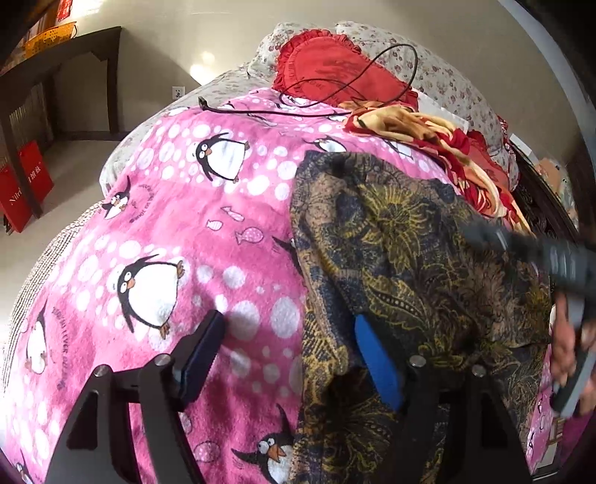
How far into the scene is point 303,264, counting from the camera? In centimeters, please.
13.9

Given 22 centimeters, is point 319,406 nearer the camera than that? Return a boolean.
true

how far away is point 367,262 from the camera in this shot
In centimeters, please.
14.0

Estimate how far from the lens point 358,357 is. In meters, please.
0.105

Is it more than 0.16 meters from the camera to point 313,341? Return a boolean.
false

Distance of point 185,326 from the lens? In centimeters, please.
10.7

